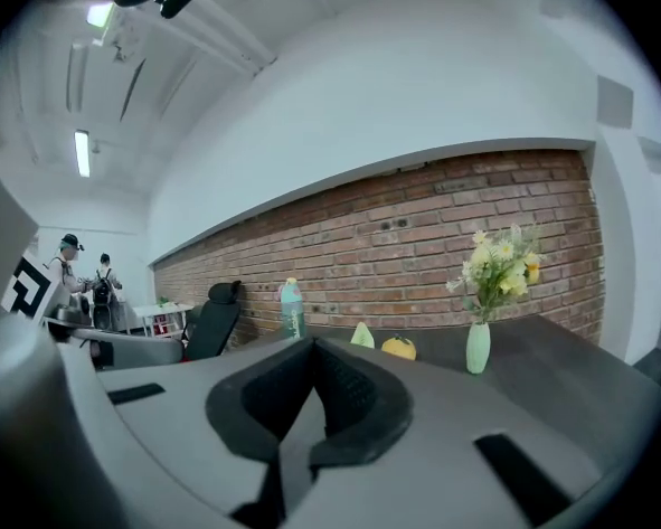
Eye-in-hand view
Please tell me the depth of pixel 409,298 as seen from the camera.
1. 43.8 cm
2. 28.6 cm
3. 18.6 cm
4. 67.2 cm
4.

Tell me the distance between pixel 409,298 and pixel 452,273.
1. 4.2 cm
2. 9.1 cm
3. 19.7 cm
3.

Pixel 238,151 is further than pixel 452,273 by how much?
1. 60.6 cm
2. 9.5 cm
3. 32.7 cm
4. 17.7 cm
3.

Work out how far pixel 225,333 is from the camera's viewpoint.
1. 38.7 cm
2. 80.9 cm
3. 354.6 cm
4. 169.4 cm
2.

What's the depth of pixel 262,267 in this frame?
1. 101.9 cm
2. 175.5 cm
1.

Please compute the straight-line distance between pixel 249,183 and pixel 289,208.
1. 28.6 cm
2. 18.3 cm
1.

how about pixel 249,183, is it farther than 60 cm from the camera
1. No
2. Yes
2.

